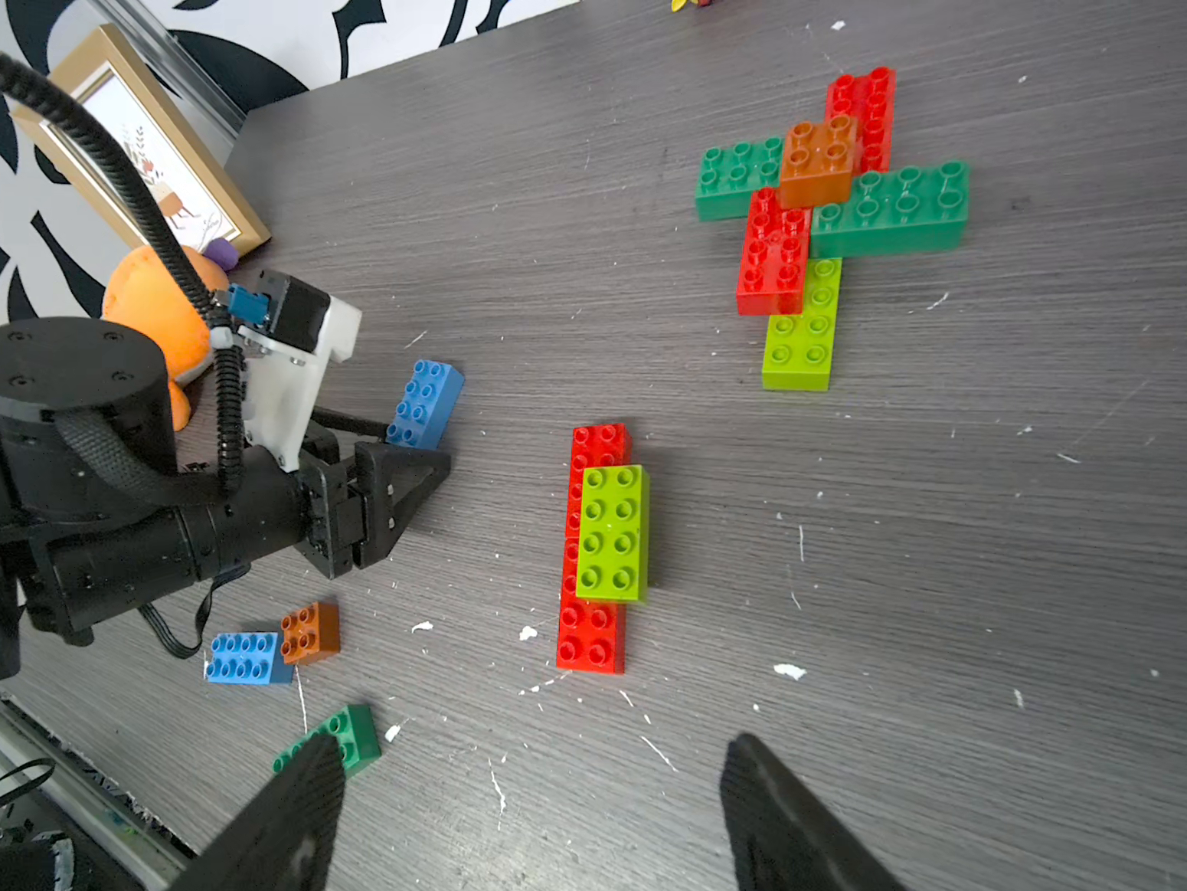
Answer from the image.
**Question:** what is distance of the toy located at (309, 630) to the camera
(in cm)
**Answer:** approximately 35.1 cm

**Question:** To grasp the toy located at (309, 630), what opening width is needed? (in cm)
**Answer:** approximately 4.0 cm

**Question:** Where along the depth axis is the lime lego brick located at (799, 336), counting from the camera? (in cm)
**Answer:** approximately 27.0 cm

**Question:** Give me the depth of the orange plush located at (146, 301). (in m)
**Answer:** approximately 0.474 m

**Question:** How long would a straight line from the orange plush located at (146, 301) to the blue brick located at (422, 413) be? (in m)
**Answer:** approximately 0.316 m

